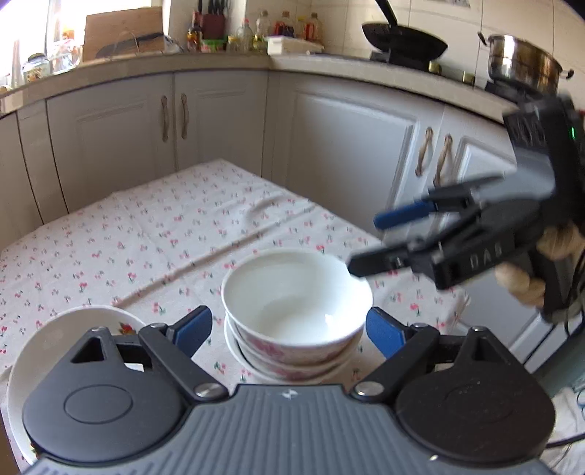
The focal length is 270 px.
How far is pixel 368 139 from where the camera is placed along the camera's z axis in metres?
0.742

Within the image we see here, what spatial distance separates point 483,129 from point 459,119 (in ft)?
0.227

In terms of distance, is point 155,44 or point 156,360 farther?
point 155,44

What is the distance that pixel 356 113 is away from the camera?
2.393ft

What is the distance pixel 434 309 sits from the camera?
0.305 meters

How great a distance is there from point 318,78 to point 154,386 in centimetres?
90.5

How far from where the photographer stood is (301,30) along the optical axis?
1.026 meters

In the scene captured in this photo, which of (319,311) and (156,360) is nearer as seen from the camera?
(156,360)

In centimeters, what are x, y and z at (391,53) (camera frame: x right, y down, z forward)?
(32.9, -62.1, 67.5)

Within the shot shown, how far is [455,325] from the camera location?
292 millimetres

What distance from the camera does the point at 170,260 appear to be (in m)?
0.341

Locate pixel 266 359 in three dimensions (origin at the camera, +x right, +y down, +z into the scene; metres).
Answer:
(-0.016, 0.075, 0.168)

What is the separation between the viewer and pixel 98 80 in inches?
17.51

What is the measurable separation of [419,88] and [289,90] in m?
0.478

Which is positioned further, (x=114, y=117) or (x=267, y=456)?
(x=114, y=117)

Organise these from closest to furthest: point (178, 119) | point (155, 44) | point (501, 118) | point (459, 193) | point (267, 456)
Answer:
point (267, 456), point (459, 193), point (501, 118), point (178, 119), point (155, 44)

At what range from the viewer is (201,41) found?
0.902 meters

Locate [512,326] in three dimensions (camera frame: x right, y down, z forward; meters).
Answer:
(0.689, 0.252, 0.608)

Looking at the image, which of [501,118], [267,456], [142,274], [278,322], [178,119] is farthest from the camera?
[178,119]

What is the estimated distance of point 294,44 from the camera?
851mm

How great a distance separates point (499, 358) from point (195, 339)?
0.124m

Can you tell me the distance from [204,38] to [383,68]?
86.6 centimetres

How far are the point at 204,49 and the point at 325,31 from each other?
63.4 cm
